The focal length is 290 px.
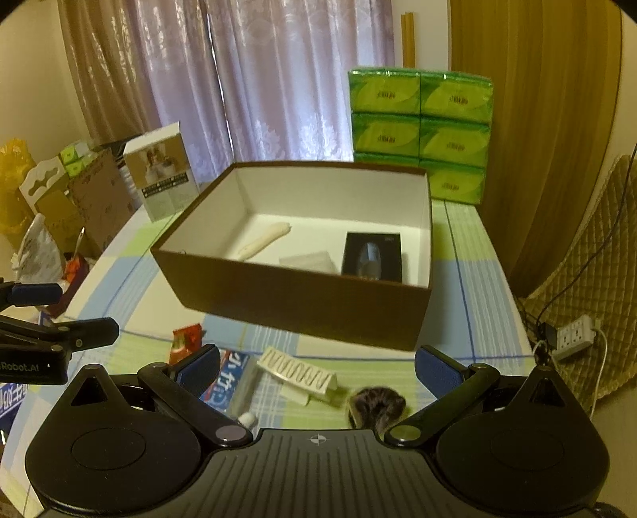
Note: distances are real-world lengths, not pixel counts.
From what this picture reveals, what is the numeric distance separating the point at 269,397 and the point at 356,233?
10.16 inches

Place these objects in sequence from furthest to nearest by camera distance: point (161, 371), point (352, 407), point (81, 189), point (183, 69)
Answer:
point (183, 69) > point (81, 189) > point (352, 407) > point (161, 371)

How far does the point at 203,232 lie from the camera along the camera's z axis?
45.2 cm

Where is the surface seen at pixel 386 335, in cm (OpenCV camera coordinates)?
(7.8, 6.7, 32.7)

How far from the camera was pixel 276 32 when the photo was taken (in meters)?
1.03

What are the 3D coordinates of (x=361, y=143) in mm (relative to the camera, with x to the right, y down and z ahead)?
(84, -256, 534)

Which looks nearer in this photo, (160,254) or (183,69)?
(160,254)

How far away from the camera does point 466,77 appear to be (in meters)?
0.38

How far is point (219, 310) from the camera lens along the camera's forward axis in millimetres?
398

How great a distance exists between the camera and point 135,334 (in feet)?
1.31

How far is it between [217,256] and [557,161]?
0.82m

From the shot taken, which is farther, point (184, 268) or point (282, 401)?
point (184, 268)

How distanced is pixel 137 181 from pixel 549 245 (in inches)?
44.30

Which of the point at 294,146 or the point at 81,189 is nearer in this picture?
the point at 81,189

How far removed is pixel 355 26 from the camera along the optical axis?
94.5cm

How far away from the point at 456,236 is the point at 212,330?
0.42 meters

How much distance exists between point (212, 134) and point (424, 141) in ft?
4.14

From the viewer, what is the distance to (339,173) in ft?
1.52

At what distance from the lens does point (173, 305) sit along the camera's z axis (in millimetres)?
436

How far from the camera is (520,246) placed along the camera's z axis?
0.73 m

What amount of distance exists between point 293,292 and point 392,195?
257 millimetres

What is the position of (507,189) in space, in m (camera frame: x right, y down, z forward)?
(0.478, -0.217, 0.616)

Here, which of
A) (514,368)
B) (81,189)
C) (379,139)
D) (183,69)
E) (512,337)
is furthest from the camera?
(183,69)
